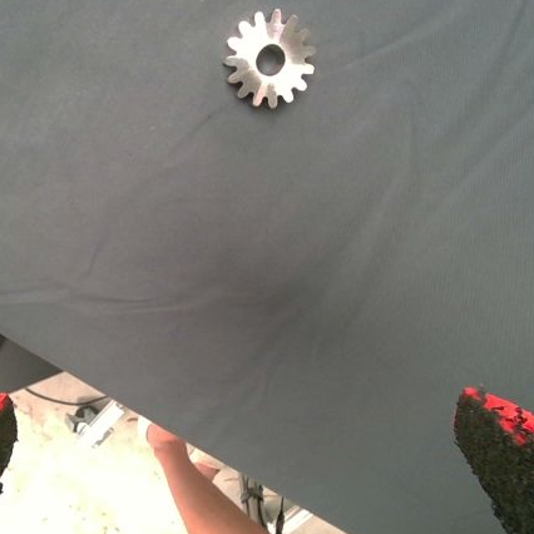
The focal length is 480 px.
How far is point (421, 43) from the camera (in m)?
0.283
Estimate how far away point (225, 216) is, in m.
0.323
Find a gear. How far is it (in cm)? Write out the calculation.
Position in the image: (265, 34)
Edge pixels: (234, 83), (307, 33)
Size in the image = √((307 − 234)² + (83 − 33)²) = 88 px
Physical size ≈ 4.7 cm
Distance = focal length × physical size ÷ size in the image = 480 × 4.7 ÷ 88 = 25.6 cm
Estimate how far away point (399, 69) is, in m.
0.288
